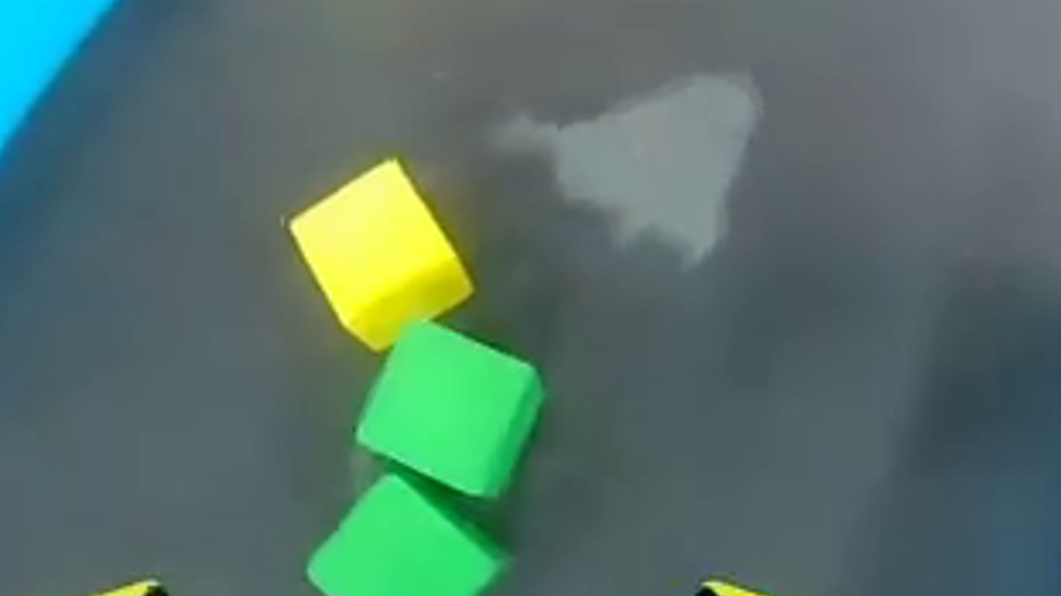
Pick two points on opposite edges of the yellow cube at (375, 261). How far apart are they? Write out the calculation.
True size ≈ 2.9 cm
Opposite edges: (325, 293), (435, 224)
Size in the image = √((435 − 325)² + (293 − 224)²) = 130 px
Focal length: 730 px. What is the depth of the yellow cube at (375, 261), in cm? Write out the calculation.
Distance = focal length × true size ÷ size in the image = 730 × 2.9 ÷ 130 = 16.3 cm
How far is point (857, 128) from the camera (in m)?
0.18
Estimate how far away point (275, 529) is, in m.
0.18
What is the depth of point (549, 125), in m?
0.19
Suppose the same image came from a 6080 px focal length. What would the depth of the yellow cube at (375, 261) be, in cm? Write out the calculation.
Distance = focal length × true size ÷ size in the image = 6080 × 2.9 ÷ 130 = 135.6 cm
